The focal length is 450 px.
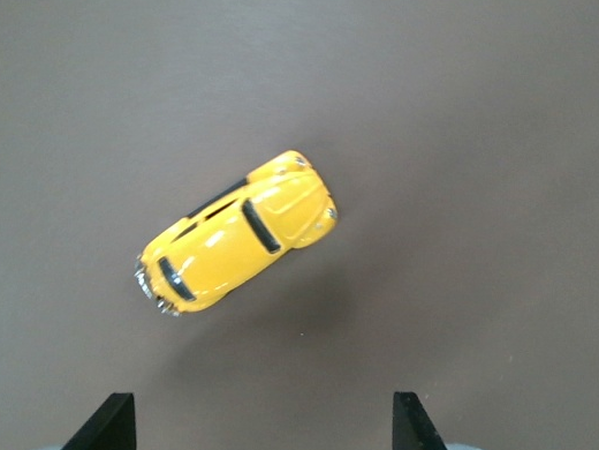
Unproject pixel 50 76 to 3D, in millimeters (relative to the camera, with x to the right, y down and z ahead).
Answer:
(-126, -75, 223)

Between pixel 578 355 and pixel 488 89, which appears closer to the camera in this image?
pixel 488 89

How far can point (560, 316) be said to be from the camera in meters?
0.263

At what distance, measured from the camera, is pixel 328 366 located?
0.855 feet

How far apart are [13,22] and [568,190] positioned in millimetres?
303

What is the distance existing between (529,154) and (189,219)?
0.611 feet

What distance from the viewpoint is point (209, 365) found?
0.842ft

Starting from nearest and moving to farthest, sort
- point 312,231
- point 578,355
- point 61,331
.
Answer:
1. point 312,231
2. point 61,331
3. point 578,355

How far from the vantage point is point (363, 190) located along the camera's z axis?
0.243m

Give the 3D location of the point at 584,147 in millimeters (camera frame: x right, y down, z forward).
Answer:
(156, -42, 245)

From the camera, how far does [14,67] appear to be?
22.1cm

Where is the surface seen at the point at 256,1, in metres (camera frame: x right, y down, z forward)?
(-0.022, -0.111, 0.222)

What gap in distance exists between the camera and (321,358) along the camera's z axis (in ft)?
0.852

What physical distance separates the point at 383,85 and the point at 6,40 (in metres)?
0.190

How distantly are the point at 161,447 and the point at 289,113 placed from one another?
0.687 feet

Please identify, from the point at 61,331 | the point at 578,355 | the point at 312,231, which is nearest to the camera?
the point at 312,231

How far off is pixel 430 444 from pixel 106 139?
20.4 cm

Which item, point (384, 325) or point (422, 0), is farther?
point (384, 325)

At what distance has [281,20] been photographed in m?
0.225

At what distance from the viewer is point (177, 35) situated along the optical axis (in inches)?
8.78

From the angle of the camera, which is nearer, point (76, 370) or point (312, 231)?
point (312, 231)

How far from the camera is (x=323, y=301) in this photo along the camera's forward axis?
0.254 metres

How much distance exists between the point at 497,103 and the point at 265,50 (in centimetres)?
12.5
